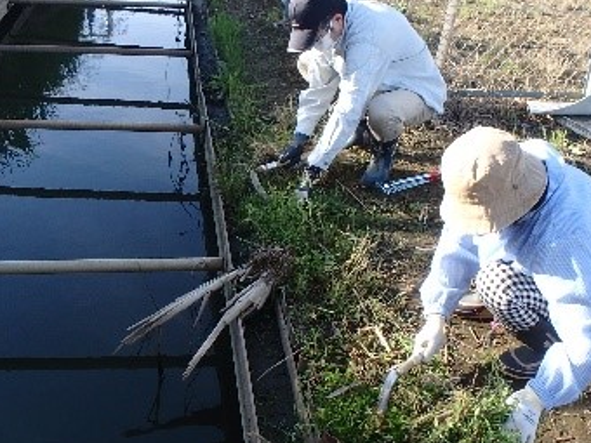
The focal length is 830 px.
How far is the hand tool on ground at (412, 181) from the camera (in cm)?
446.9
